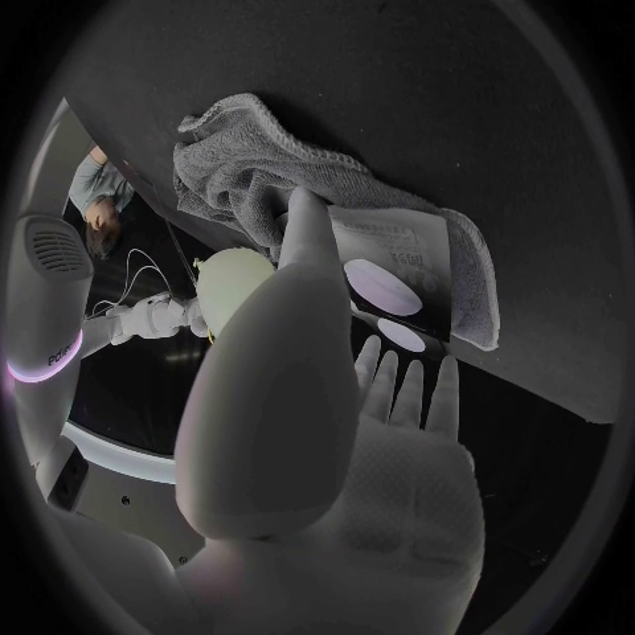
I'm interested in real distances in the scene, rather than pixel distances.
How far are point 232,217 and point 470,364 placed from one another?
0.39 m

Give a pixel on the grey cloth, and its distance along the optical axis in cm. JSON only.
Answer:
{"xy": [253, 166], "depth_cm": 8.2}

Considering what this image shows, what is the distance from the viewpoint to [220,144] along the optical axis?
0.208 ft

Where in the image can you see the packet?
[388,287]

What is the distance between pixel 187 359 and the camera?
1.22 metres

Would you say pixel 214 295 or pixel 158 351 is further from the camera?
pixel 158 351

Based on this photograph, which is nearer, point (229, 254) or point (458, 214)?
point (458, 214)

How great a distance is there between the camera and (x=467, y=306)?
0.359ft

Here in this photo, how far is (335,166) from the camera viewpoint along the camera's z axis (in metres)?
0.07

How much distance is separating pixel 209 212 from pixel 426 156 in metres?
0.16

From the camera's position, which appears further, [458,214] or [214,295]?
[214,295]

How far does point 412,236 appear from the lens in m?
0.09

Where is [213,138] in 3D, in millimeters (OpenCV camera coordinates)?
(-54, -74, 65)

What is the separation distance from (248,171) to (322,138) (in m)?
0.05

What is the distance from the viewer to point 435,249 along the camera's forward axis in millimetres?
81

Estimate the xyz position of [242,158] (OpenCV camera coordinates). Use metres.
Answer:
(-0.035, -0.059, 0.066)

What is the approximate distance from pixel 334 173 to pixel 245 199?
0.07m

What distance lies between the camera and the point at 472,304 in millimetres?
102

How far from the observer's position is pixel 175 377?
1154 millimetres
